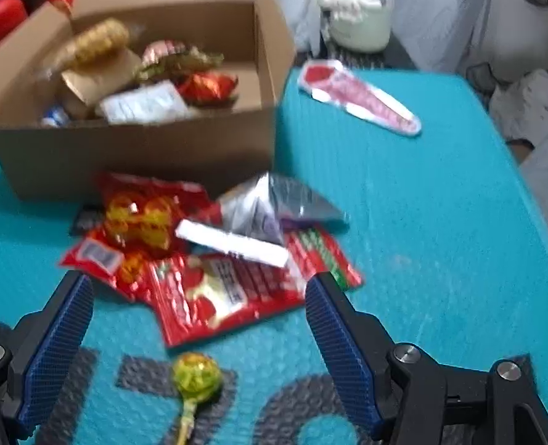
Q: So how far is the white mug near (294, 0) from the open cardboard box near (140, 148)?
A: 35.5 centimetres.
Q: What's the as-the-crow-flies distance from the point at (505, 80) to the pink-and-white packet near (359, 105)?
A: 192.3 centimetres.
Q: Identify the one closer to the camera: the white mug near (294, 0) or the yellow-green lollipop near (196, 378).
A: The yellow-green lollipop.
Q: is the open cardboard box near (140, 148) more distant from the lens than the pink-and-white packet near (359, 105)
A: No.
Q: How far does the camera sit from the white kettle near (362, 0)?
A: 44.3 centimetres.
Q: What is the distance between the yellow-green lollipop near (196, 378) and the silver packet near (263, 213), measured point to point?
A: 10.2 centimetres.
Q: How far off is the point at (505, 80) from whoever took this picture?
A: 173.1 centimetres.
